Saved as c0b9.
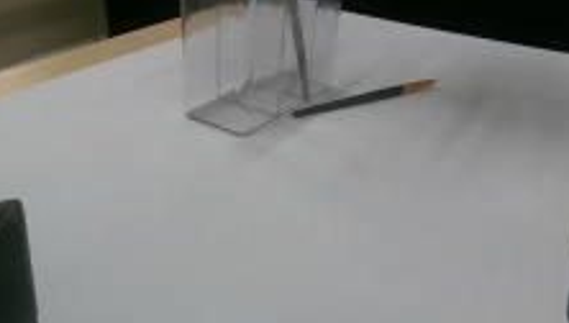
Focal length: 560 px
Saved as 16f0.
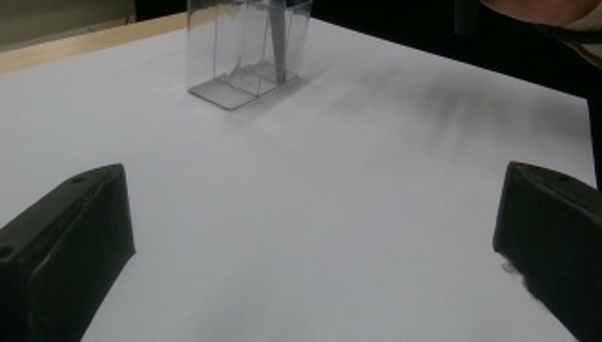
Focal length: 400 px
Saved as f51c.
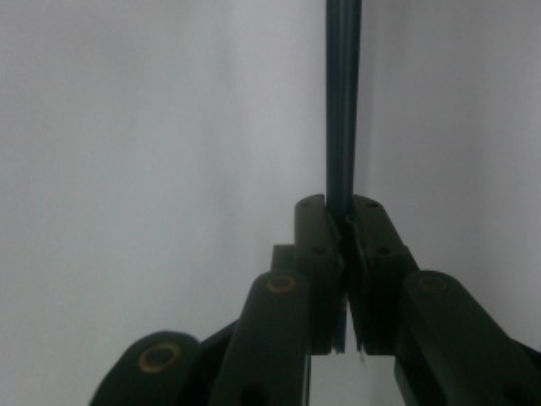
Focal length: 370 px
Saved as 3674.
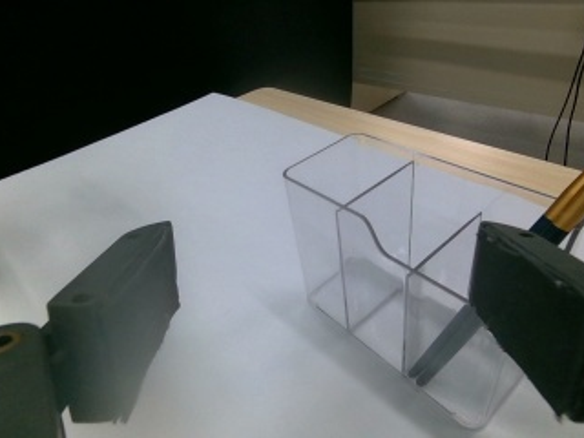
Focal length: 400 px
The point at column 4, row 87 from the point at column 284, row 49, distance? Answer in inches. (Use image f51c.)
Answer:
roughly 4.4 inches
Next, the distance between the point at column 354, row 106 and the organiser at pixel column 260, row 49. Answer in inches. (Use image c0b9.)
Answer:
Estimated: 4.4 inches.
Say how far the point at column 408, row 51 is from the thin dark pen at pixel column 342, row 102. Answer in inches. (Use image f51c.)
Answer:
My estimate is 3.7 inches.
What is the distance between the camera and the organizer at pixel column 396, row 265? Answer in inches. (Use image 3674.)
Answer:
Estimated at 6.7 inches.
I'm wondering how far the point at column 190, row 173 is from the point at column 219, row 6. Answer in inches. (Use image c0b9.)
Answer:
approx 4.3 inches
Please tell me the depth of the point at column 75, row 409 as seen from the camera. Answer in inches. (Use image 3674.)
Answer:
Roughly 2.6 inches from the viewpoint.
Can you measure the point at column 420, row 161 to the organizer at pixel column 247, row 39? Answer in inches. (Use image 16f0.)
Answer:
Roughly 7.2 inches.
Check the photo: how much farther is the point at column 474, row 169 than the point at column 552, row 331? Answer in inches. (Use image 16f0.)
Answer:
I'd say 4.9 inches.
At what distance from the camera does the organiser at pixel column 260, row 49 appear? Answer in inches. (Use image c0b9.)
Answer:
It's roughly 14.6 inches from the lens.
